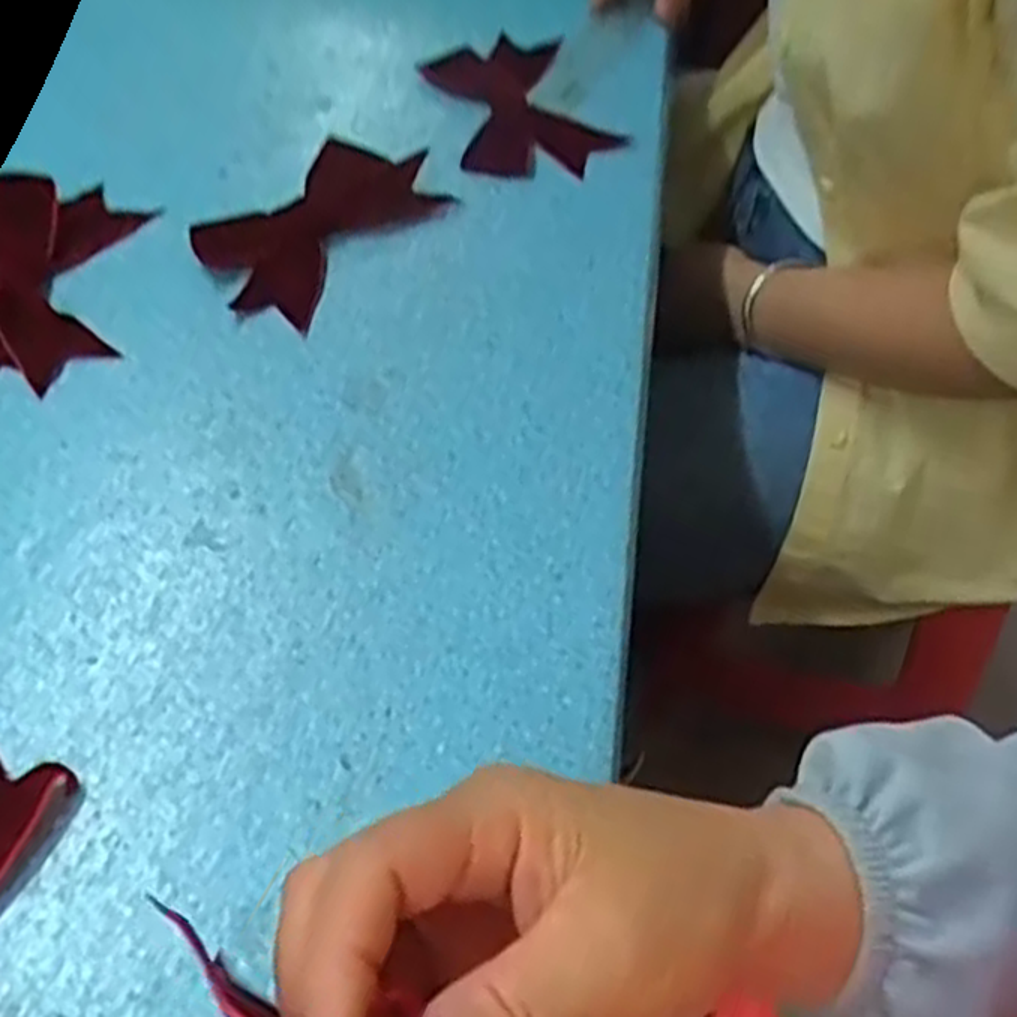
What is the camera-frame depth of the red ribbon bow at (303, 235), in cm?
56.7
